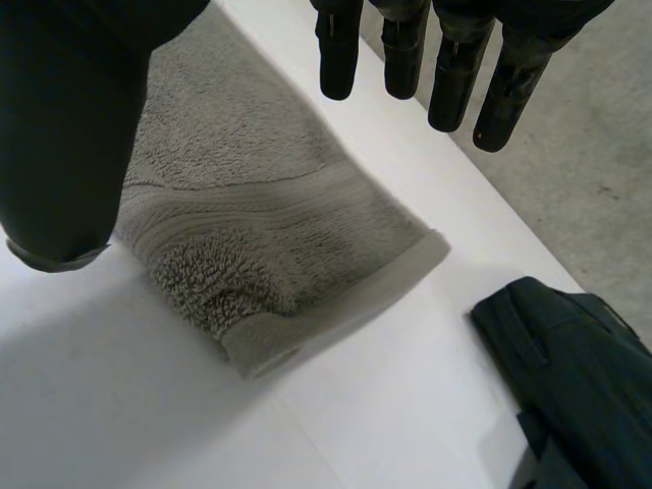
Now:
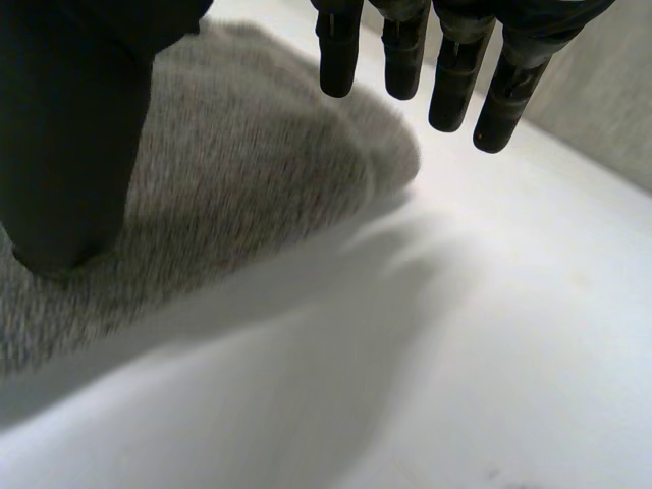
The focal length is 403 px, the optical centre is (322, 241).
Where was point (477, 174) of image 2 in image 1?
[287, 58]
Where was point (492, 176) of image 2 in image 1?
[301, 64]
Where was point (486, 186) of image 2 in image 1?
[290, 67]
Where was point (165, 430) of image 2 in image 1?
out of view
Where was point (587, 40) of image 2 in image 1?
out of view
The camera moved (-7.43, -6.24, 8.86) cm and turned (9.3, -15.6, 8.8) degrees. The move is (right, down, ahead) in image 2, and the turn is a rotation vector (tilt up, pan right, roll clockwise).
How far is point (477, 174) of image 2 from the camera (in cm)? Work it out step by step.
Same point in image 1: (287, 58)
Lens distortion: small
Corrected for the turn = (287, 58) rotated by (-9.3, 15.6, -8.8) degrees = (375, 130)
Disparity in x = 375 − 477 = -102 px
Pixels from centre = 375 − 322 = 53 px
Depth = (focal length × move right − pixels from centre × move ahead) / disparity = (403 × (-7.43) − 53 × 8.86) / (-102) = (-2994.29 − 469.58) / (-102) = -3463.87 / (-102) = 34.0 cm
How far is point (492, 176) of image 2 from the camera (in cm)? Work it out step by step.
Same point in image 1: (301, 64)
Lens distortion: small
Corrected for the turn = (301, 64) rotated by (-9.3, 15.6, -8.8) degrees = (389, 132)
Disparity in x = 389 − 492 = -103 px
Pixels from centre = 389 − 322 = 67 px
Depth = (focal length × move right − pixels from centre × move ahead) / disparity = (403 × (-7.43) − 67 × 8.86) / (-103) = (-2994.29 − 593.62) / (-103) = -3587.91 / (-103) = 34.8 cm
